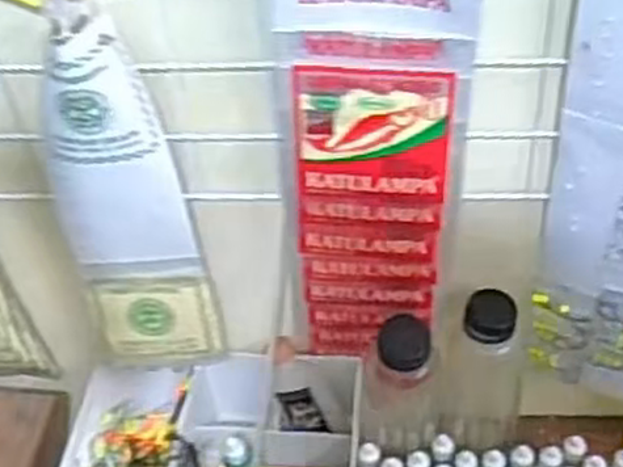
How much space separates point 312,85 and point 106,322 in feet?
0.937

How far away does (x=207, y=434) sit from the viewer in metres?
0.794

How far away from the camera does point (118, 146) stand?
604 mm

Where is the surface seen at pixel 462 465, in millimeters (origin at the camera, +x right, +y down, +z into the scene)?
(127, 194, 781)

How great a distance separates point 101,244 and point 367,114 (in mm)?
236

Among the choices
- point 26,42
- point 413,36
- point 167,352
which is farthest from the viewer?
point 167,352

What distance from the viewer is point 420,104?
573mm

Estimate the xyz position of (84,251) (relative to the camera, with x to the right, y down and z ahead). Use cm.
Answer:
(-16.7, 1.3, 69.9)

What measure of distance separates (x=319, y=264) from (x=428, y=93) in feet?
0.573

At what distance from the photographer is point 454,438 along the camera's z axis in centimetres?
79.5

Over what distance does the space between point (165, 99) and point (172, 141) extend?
3.0cm

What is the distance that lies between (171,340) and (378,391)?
0.561 feet

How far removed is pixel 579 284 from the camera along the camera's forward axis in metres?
0.682

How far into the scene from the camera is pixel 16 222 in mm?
771

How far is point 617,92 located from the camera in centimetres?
54.9

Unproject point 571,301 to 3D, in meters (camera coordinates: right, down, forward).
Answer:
(0.196, 0.051, 0.697)

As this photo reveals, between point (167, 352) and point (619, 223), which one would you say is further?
point (167, 352)

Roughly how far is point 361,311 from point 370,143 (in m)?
0.179

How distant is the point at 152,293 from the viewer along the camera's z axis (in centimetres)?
72.5

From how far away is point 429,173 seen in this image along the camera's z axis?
1.972 ft

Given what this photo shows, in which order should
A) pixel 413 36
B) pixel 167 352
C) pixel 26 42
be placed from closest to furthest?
pixel 413 36
pixel 26 42
pixel 167 352

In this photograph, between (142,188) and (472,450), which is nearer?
(142,188)

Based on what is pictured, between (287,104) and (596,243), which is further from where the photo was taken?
(596,243)
